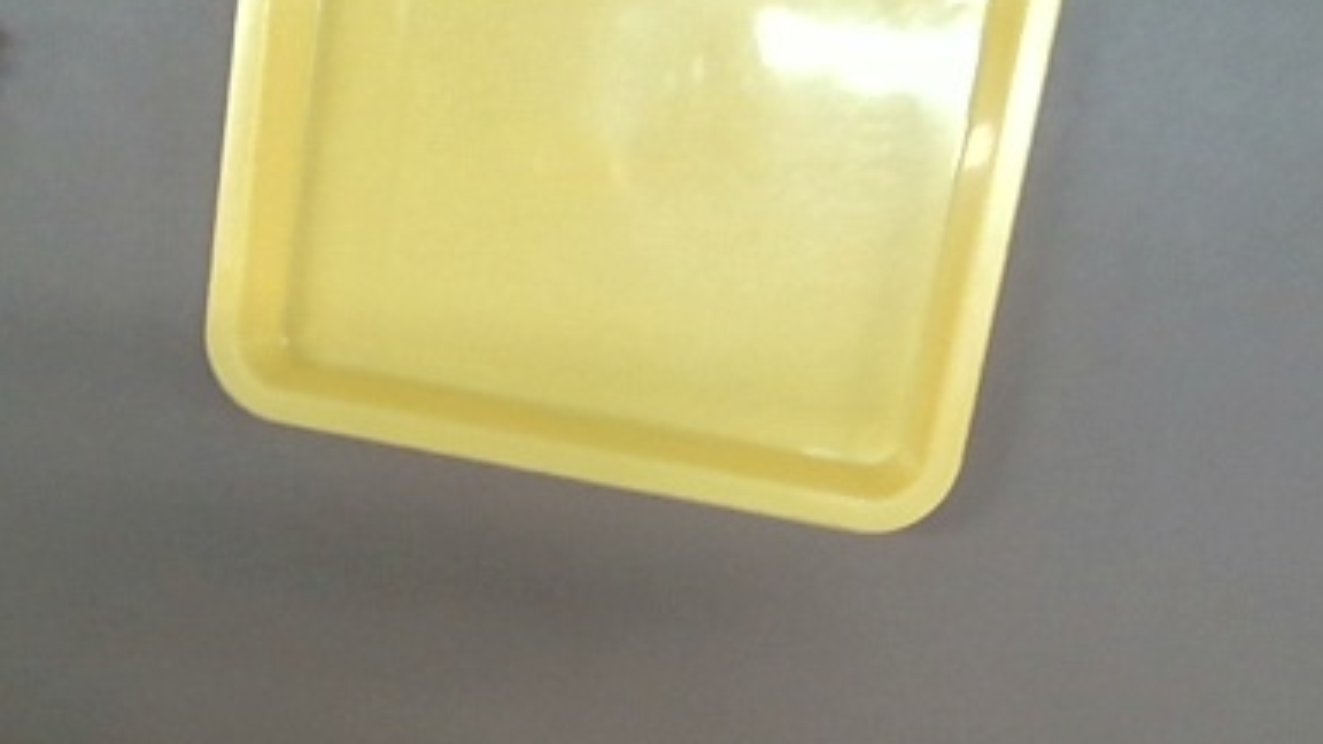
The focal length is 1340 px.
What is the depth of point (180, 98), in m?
0.591
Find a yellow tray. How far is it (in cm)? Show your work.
Position in the image: (625, 136)
Edge pixels: (231, 88), (1008, 225)
Apparent span = √((1008 - 231)² + (225 - 88)²) = 789 px
Physical span ≈ 33.0 cm
Depth = focal length · physical span / apparent span = 1340 · 33.0 / 789 = 56.0 cm
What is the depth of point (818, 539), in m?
0.601
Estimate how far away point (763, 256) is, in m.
0.580
